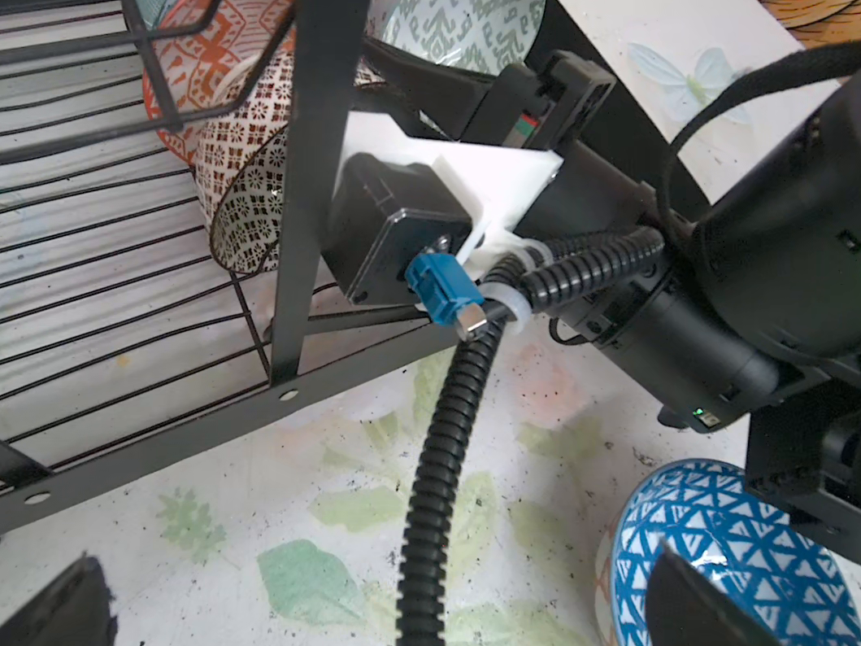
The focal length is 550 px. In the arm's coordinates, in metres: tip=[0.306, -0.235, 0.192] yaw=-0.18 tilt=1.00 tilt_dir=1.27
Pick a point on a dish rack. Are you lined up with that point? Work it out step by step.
Dish rack: pixel (17, 345)
Going straight down, the gripper lands at: (303, 609)
Error right in the image ≈ -0.147 m
Error up in the image ≈ 0.107 m
Image right, in the arm's axes = (cos(yaw), sin(yaw)) = (cos(-0.18), sin(-0.18)) = (0.984, -0.179)
Image up, in the arm's axes = (-sin(yaw), cos(yaw)) = (0.179, 0.984)
Move = error right · image right + error up · image up = -0.147 · (0.984, -0.179) + 0.107 · (0.179, 0.984) = (-0.125, 0.132) m
Target = tip + move = (0.306, -0.235) + (-0.125, 0.132) = (0.181, -0.103) m
Distance to move = √((-0.125)² + 0.132²) = 0.182 m
Lined up (within 0.02 m)? 0.182 ≥ 0.02, so no
